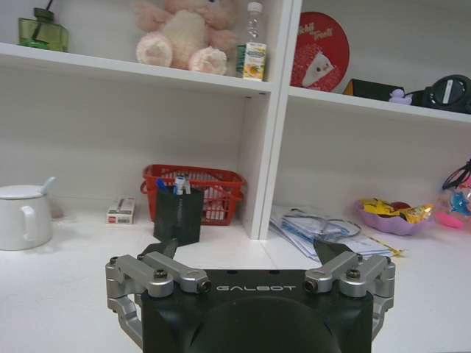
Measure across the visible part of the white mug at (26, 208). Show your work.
True span ≈ 11.3 cm
Edge pixels: (26, 185), (26, 248)
Span in the image = 248 - 185 = 63 px
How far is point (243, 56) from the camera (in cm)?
64.7
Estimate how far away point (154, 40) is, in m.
0.556
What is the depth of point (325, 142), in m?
0.890
